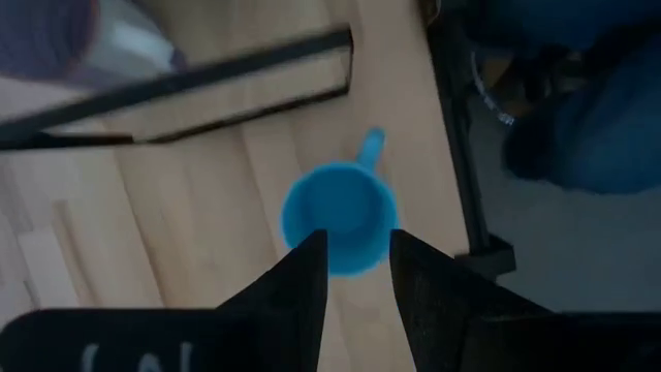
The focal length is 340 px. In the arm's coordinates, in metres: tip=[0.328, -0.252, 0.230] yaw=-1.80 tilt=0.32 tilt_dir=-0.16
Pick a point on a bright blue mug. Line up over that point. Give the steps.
Bright blue mug: pixel (339, 216)
Where the gripper would land: (350, 205)
Error right in the picture ≈ -0.009 m
Error up in the picture ≈ -0.010 m
Picture right, in the arm's axes = (cos(yaw), sin(yaw)) = (cos(-1.80), sin(-1.80)) = (-0.227, -0.974)
Picture up, in the arm's axes = (-sin(yaw), cos(yaw)) = (0.974, -0.227)
Move = error right × picture right + error up × picture up = -0.009 × (-0.227, -0.974) + (-0.010) × (0.974, -0.227) = (-0.008, 0.011) m
Target = tip + move = (0.328, -0.252) + (-0.008, 0.011) = (0.320, -0.241) m
Length of the move = √((-0.008)² + 0.011²) = 0.014 m
Lined up before moving (within 0.02 m)? 0.014 < 0.02, so yes
